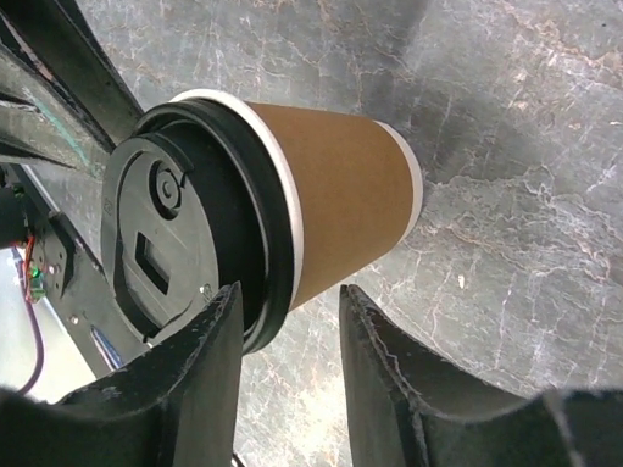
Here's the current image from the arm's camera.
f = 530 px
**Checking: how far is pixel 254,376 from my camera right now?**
~0.336 m

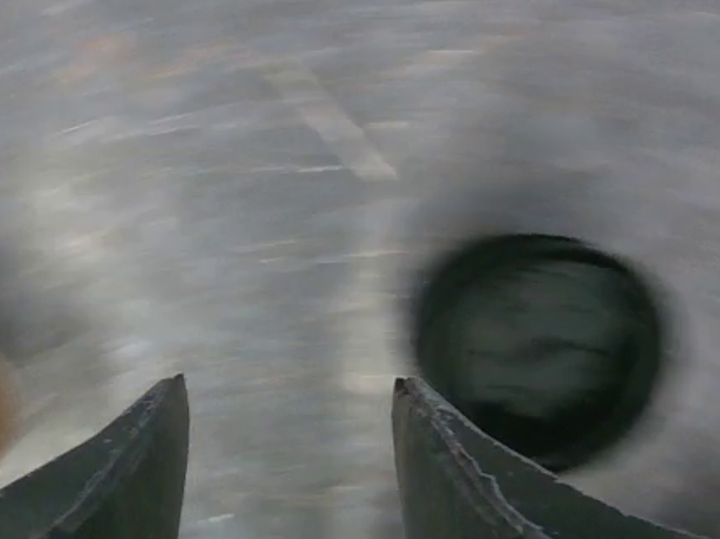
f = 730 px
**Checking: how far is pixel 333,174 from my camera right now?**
~0.327 m

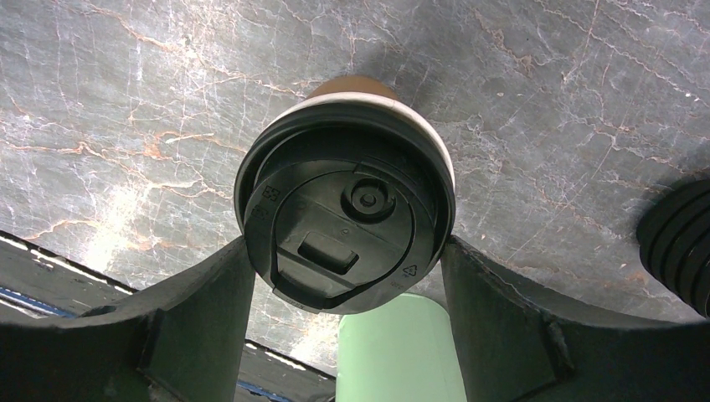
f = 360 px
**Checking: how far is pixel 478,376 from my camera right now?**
~0.104 m

